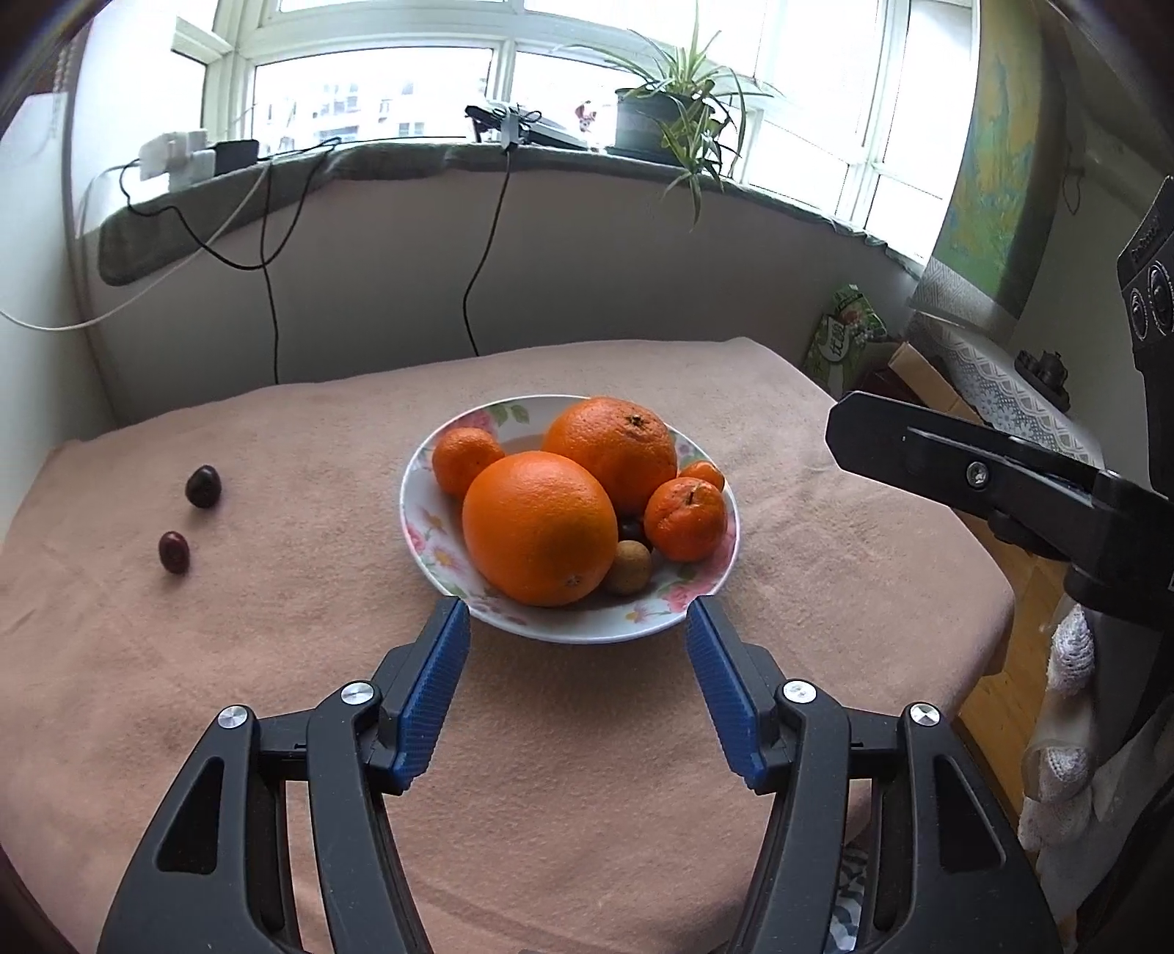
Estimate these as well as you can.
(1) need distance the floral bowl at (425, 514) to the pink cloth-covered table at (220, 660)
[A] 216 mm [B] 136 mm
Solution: B
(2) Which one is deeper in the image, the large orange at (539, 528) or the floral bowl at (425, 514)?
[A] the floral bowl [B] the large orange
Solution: A
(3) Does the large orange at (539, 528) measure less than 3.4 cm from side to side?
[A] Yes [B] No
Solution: B
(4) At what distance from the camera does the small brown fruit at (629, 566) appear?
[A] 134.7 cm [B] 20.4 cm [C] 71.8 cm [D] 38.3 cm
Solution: B
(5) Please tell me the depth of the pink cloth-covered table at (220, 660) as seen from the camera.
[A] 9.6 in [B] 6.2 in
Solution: B
